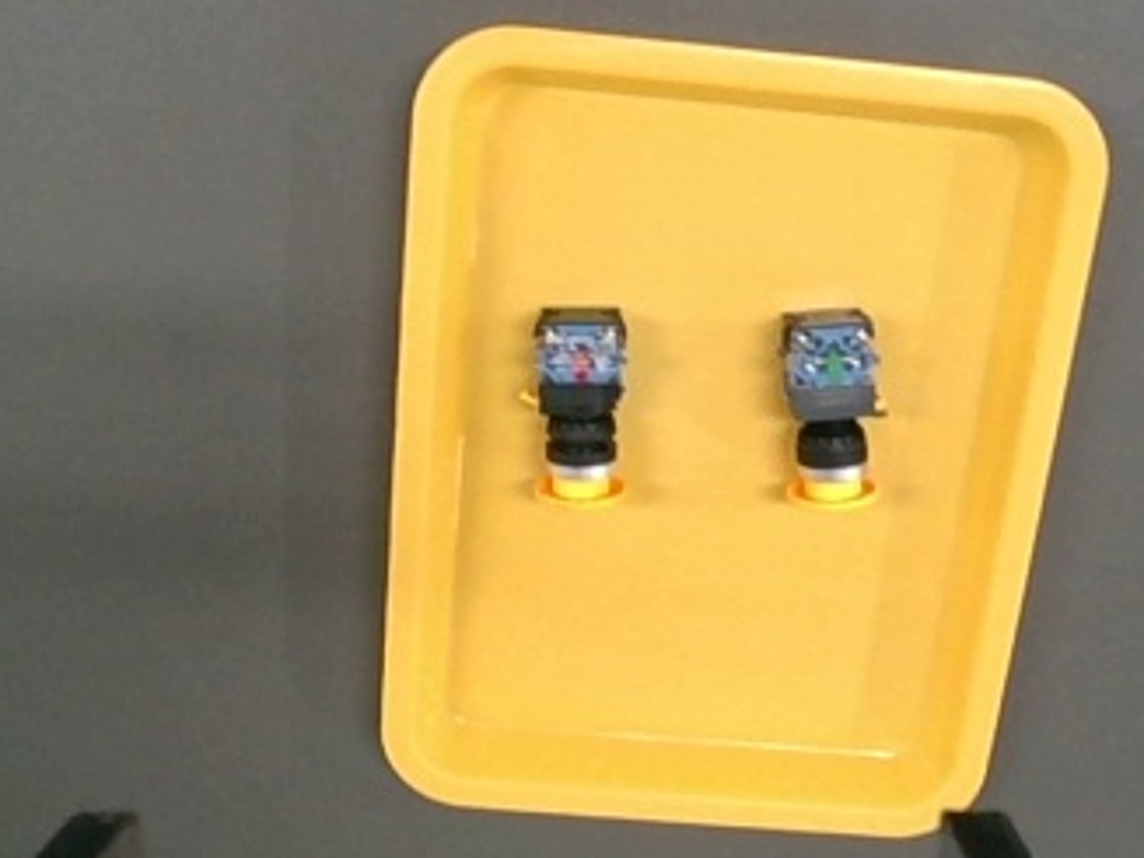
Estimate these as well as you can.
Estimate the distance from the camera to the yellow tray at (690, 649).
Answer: Depth: 23.8 in.
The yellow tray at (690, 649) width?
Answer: About 10.4 in.
